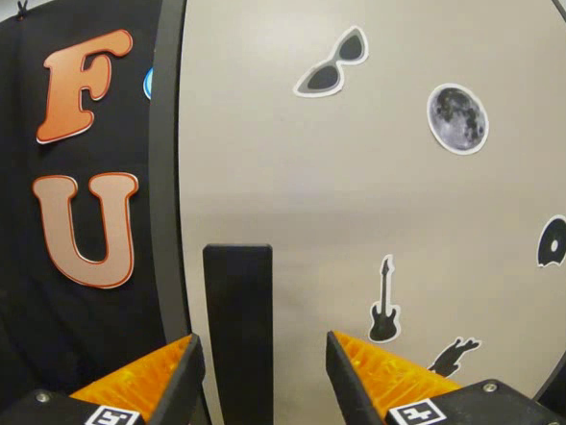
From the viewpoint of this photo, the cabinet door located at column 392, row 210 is 6.2 inches away.
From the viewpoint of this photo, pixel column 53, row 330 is 25.1 inches away.
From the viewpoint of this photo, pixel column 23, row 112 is 21.8 inches away.
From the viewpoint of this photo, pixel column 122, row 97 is 23.1 inches away.
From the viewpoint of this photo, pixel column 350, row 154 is 6.0 inches away.
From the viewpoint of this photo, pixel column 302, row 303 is 6.3 inches away.
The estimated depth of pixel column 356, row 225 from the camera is 6.2 inches.
